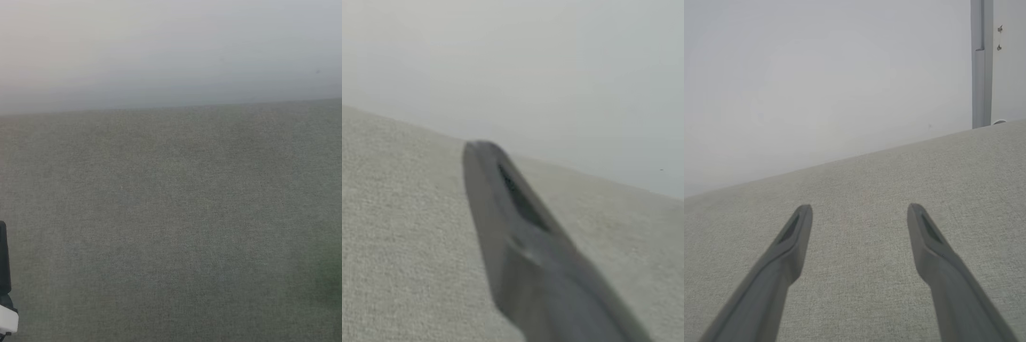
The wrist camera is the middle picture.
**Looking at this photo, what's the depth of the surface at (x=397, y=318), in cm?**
28.5 cm

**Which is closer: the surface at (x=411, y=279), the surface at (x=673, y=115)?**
The surface at (x=411, y=279)

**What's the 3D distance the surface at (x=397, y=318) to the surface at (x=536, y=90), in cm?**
42.1 cm

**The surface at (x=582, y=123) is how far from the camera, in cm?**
71.3 cm

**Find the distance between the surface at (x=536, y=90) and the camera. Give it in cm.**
66.5 cm

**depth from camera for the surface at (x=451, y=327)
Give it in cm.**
29.8 cm

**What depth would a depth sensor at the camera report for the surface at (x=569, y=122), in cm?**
70.7 cm

